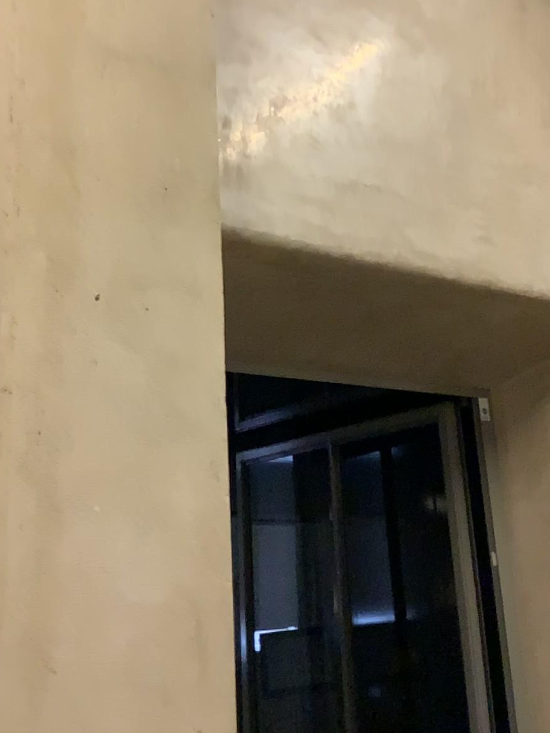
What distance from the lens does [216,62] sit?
9.12ft

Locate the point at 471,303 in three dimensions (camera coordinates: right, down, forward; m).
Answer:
(0.65, -0.21, 3.31)

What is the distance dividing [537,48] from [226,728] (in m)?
2.77

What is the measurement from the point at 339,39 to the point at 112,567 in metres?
1.87

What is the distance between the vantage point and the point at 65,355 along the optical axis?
2.12 m

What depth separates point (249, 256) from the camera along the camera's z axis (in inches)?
109

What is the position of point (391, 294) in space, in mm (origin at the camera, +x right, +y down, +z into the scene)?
(365, -228, 3131)

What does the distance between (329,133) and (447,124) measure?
1.80ft

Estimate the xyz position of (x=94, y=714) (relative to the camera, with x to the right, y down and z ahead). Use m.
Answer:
(-0.35, 0.66, 1.98)

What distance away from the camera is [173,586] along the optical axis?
212cm

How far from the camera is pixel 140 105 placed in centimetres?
236

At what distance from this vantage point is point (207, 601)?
2.14m

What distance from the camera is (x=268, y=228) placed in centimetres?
277

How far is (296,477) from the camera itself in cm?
472

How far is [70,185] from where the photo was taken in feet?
7.26
